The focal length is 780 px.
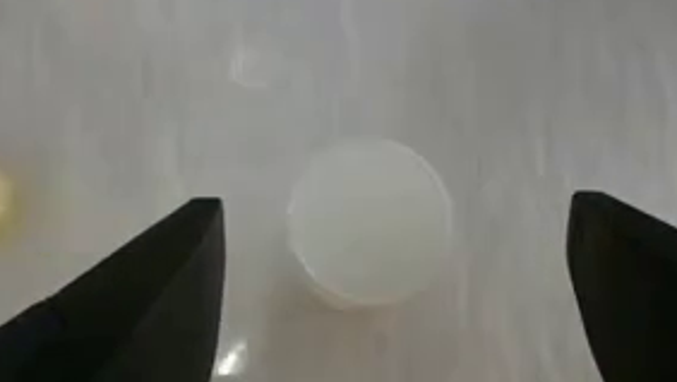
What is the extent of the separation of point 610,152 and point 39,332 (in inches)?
5.92

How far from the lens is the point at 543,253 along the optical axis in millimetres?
182

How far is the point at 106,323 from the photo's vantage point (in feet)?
0.232

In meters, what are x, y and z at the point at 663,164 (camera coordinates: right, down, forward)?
(0.078, -0.007, 0.186)

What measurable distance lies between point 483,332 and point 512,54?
68 mm

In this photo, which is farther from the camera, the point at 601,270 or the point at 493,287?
the point at 493,287

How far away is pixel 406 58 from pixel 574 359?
7.9 cm

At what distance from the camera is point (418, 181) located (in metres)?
0.169

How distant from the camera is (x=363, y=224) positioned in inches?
6.64

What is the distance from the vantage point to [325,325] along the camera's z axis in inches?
7.02

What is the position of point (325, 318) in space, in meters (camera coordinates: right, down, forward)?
(-0.003, 0.028, 0.178)

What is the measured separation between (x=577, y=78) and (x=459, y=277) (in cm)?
5.8

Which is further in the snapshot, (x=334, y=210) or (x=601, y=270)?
(x=334, y=210)

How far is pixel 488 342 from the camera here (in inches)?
6.98

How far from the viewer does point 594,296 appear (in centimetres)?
10.4

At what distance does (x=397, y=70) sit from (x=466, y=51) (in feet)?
0.060

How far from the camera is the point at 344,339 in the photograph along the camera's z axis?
0.177 meters

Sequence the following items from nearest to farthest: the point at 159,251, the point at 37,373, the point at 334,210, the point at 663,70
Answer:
the point at 37,373 < the point at 159,251 < the point at 334,210 < the point at 663,70

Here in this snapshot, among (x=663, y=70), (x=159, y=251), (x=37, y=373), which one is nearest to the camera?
(x=37, y=373)

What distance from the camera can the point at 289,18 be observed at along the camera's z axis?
0.194 metres

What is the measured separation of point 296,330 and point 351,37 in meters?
0.072

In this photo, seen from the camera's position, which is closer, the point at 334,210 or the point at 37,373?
the point at 37,373

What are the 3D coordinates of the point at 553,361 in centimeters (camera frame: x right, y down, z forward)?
(4.7, 3.7, 17.7)
